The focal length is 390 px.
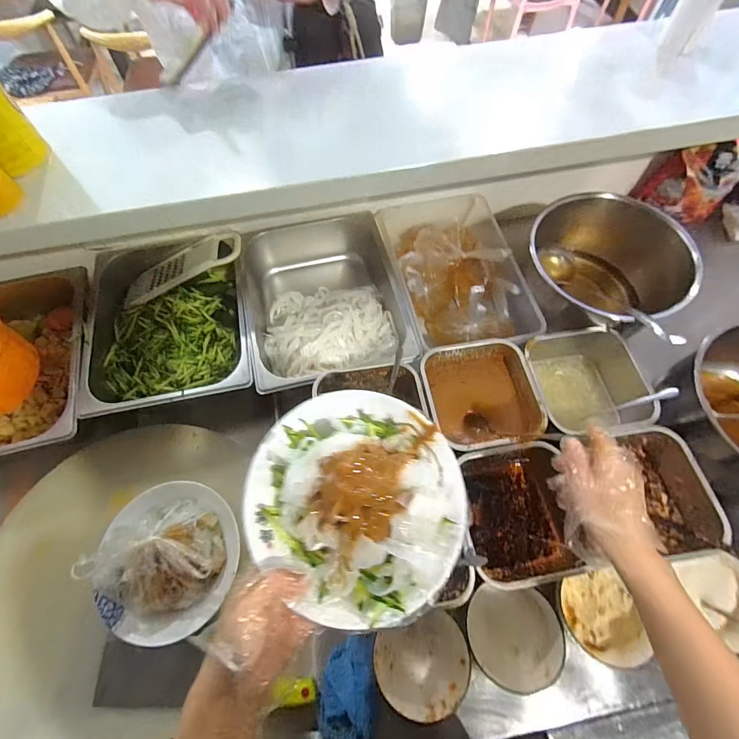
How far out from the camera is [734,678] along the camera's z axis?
318mm

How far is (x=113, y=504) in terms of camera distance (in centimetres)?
61.0

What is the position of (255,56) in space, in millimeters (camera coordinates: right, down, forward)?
(-231, -634, 742)

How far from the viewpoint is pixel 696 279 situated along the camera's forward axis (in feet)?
2.03

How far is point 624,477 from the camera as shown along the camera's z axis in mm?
404

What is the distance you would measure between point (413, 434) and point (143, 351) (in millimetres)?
525

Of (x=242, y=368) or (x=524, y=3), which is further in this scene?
(x=524, y=3)

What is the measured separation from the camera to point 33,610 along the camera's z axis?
535 millimetres

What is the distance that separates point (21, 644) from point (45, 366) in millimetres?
413

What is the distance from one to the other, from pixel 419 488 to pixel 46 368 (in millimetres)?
702

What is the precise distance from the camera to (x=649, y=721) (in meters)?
0.51

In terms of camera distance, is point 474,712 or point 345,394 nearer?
point 345,394

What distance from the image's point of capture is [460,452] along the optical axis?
1.747 ft

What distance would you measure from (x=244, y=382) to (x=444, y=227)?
18.98 inches

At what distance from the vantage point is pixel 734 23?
1.40 metres

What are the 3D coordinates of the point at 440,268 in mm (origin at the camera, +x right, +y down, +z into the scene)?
(132, -195, 737)

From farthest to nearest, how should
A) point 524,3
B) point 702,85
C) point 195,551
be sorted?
point 524,3, point 702,85, point 195,551

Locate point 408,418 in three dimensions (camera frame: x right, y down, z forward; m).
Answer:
(0.036, 0.046, 0.373)

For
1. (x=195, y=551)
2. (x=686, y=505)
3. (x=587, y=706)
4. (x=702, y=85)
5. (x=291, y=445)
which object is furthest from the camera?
(x=702, y=85)

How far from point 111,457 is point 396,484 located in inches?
21.55

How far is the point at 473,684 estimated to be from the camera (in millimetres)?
534

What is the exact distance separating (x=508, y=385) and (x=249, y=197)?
1.732 feet

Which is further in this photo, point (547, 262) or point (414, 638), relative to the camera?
point (547, 262)
